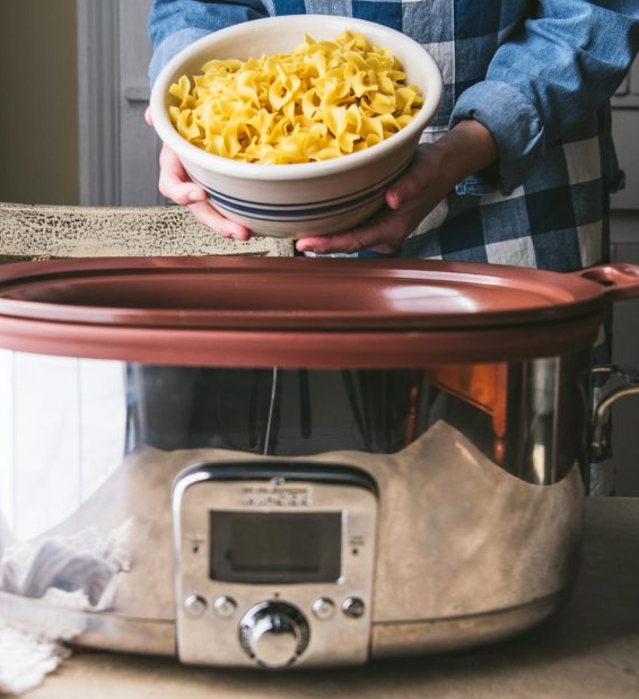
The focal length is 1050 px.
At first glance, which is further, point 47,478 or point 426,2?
point 426,2

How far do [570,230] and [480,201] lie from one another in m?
0.11

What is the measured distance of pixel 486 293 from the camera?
0.71 metres

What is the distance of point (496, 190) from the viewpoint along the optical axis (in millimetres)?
1030

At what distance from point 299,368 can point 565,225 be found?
668 mm

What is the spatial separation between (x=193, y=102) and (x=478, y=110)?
0.85 ft

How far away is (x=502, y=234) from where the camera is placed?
1.08 metres

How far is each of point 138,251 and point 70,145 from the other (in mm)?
803

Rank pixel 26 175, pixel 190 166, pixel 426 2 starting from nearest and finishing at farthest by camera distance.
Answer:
pixel 190 166, pixel 426 2, pixel 26 175

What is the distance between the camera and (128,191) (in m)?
2.02

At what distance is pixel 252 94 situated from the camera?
0.80 m

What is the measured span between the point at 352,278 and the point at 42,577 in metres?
0.31

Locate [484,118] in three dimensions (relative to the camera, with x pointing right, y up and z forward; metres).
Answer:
(0.15, 0.20, 0.92)

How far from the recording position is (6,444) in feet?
1.80

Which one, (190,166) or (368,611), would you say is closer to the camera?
(368,611)

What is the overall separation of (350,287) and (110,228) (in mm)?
601

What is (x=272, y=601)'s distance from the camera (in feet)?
1.76

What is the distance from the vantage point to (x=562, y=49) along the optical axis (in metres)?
0.96

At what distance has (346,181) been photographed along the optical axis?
75cm

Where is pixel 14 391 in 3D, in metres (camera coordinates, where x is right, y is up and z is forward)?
(-0.16, -0.02, 0.54)

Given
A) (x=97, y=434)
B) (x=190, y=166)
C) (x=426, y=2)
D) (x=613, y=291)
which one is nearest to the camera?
(x=97, y=434)

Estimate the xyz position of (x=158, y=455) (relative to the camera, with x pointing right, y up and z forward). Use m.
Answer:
(-0.08, -0.05, 0.52)
